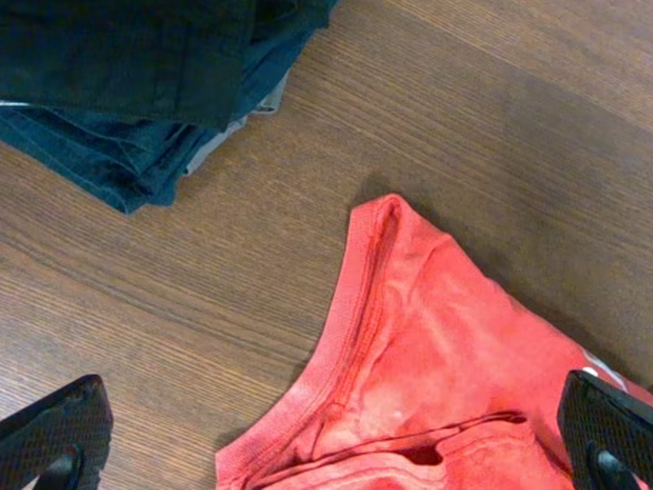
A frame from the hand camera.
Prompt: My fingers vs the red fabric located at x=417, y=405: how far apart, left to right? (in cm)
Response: My estimate is 5.2 centimetres right.

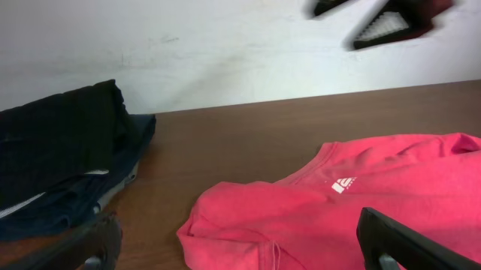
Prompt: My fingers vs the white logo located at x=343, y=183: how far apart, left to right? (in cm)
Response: My estimate is 15.0 centimetres right.

